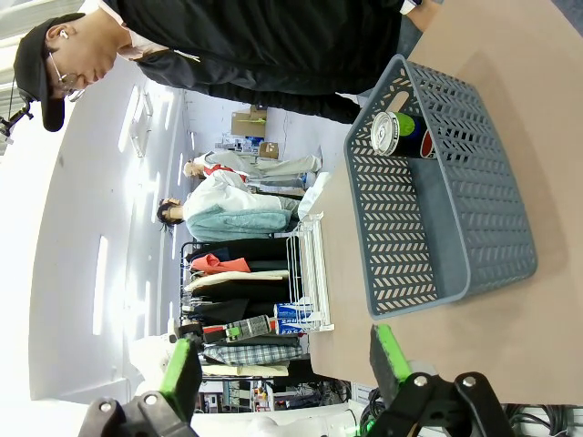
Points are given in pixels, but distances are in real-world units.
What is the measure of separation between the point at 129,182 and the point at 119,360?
2204 millimetres

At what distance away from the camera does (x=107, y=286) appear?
10.517 feet

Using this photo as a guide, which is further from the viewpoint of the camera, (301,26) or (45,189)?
(45,189)

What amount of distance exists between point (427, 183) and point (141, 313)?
431.9cm

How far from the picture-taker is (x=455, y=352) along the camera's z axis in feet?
1.45

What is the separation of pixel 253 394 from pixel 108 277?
7.257 feet

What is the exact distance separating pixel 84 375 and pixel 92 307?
71.1cm

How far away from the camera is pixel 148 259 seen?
432.5cm

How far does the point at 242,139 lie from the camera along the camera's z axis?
5.43 metres

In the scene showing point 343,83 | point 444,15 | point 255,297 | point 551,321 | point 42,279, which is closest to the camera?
point 551,321

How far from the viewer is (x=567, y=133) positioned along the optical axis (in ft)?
0.85

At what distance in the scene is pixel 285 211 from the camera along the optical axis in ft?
6.80

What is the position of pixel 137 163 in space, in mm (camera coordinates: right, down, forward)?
(-2074, -824, 4034)

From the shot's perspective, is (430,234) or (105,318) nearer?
(430,234)

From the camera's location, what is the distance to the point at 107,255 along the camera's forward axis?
3.22 metres

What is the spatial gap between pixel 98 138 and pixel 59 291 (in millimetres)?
1658

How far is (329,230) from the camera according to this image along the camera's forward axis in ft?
3.72

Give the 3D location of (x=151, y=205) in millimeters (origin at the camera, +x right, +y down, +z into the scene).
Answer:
(-2030, -285, 4475)

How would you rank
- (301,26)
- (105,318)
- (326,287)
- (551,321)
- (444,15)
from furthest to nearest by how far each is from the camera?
(105,318) > (326,287) > (301,26) > (444,15) > (551,321)

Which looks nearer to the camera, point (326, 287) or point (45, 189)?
point (326, 287)

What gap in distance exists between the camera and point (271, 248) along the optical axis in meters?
2.04

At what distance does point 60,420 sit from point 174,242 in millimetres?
3958

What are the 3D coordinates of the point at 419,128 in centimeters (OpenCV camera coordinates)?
(20.0, -15.1, 47.8)
